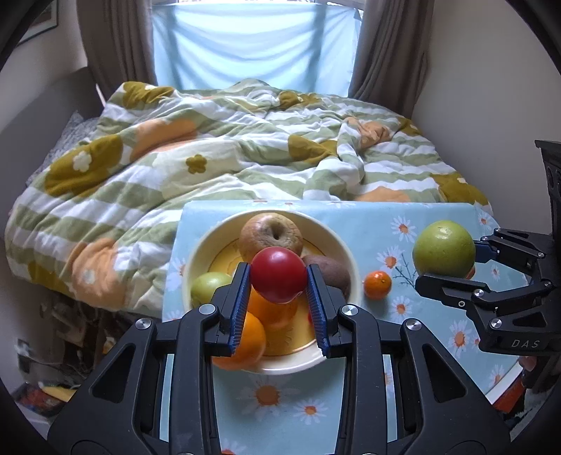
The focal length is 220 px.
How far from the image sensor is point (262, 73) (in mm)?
1186

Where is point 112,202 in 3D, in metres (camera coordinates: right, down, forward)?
(-0.494, -0.035, 0.503)

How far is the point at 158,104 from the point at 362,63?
1.173m

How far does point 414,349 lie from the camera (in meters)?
0.050

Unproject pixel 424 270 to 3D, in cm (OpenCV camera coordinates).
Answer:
(10.3, 4.0, 12.5)

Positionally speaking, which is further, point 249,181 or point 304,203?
point 249,181

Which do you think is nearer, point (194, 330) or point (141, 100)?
point (194, 330)

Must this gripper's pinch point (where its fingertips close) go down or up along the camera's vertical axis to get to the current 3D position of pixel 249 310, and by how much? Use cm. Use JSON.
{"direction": "down", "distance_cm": 5.5}

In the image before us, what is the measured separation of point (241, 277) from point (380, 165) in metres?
0.790

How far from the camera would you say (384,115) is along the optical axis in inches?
39.23

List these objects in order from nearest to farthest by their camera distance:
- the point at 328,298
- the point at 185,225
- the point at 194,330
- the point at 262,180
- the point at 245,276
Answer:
the point at 194,330 → the point at 328,298 → the point at 245,276 → the point at 185,225 → the point at 262,180

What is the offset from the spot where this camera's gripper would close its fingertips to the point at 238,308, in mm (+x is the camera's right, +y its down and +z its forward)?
(-17, 4, -48)

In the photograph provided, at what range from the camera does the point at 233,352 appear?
0.068 metres

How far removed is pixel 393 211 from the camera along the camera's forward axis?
34.6 cm

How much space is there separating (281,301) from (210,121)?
794mm

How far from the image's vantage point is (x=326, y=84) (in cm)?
128.0

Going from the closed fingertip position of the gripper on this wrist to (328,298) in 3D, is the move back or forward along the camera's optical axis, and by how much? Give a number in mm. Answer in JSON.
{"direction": "back", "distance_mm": 44}

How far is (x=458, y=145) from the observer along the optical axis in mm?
806

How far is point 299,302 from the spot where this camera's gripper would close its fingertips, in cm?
12.9

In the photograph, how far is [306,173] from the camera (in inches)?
25.44

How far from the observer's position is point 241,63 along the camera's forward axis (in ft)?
3.677

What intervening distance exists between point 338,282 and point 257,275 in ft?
0.457

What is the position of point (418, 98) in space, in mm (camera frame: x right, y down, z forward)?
(909, -759, 1050)

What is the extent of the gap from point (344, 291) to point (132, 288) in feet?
1.572

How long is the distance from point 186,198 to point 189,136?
0.924 ft

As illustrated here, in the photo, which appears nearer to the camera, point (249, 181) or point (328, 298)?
point (328, 298)

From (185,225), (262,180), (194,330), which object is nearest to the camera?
(194,330)
